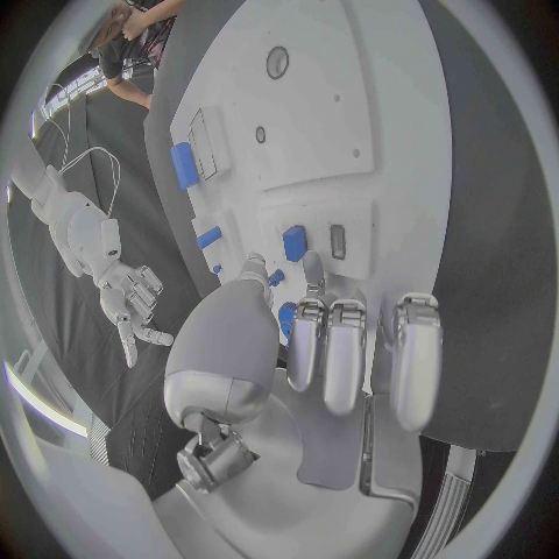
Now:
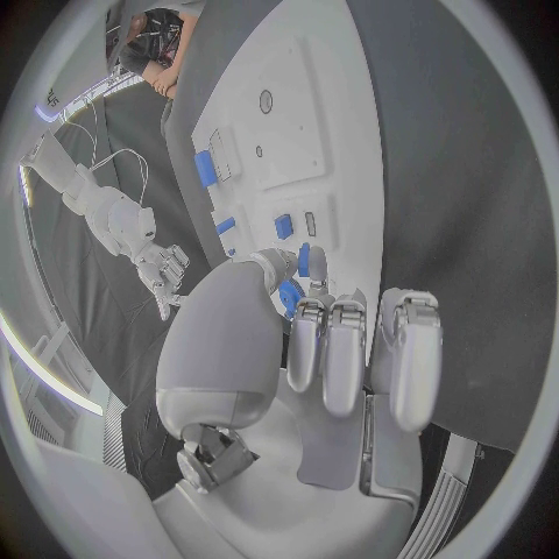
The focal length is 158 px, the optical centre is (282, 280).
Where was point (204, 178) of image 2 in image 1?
[182, 177]
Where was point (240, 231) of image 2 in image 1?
[228, 245]
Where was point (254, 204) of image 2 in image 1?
[248, 210]
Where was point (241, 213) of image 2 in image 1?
[230, 222]
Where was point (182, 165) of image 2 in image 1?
[160, 166]
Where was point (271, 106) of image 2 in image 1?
[286, 68]
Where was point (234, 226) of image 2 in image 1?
[220, 239]
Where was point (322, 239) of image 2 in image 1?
[354, 264]
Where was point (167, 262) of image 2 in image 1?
[134, 288]
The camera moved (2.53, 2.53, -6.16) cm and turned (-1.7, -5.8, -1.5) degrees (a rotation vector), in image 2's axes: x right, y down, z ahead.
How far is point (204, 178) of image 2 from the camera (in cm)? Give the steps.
Match in image 1: (182, 177)
Lens distortion: too large to triangulate
Depth by eye ≈ 27.3 cm
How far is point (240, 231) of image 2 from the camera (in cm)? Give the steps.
Match in image 1: (228, 245)
Lens distortion: too large to triangulate
Depth by eye ≈ 29.2 cm
